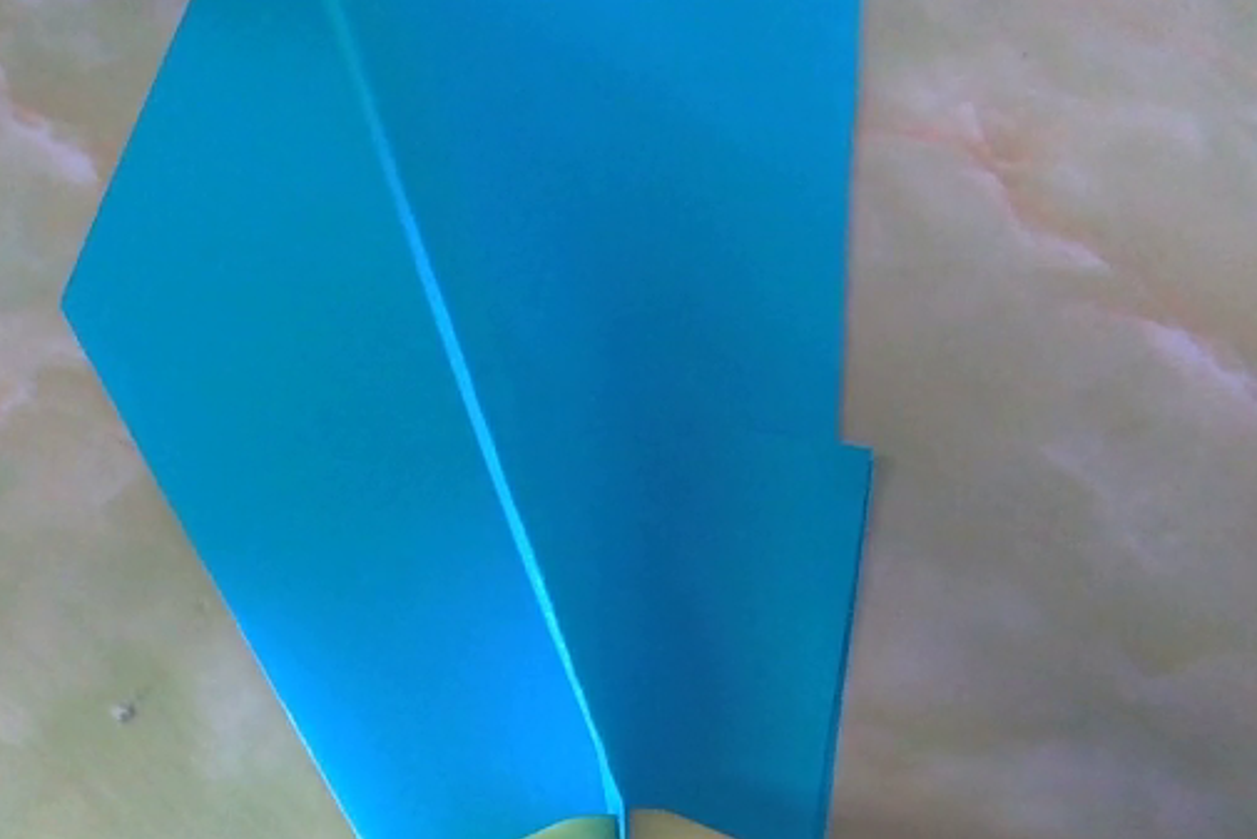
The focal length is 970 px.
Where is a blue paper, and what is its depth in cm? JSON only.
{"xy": [464, 257], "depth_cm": 12.2}
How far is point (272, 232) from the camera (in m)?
0.12
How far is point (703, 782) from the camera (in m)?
0.10
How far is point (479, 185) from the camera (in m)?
0.12
